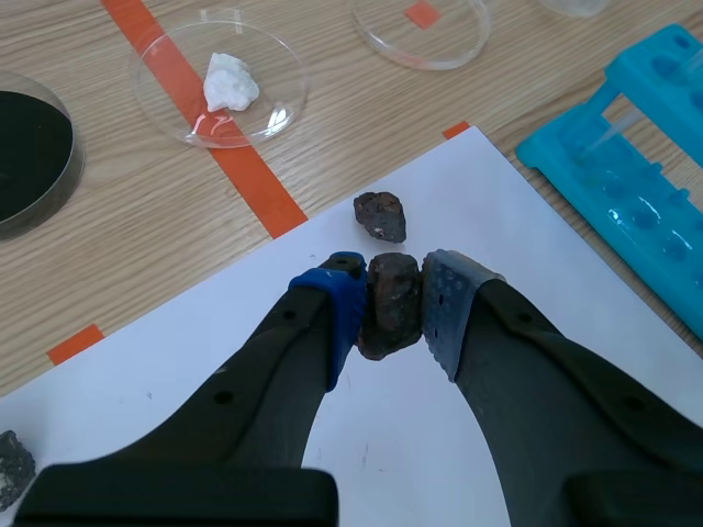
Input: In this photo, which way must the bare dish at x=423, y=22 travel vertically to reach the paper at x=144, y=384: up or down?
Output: down
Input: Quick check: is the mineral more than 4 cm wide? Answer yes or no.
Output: no
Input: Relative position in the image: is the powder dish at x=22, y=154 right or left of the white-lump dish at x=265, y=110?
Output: left
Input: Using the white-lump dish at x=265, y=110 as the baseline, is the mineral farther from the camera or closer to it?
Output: closer
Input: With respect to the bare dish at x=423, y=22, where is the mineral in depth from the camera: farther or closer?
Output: closer
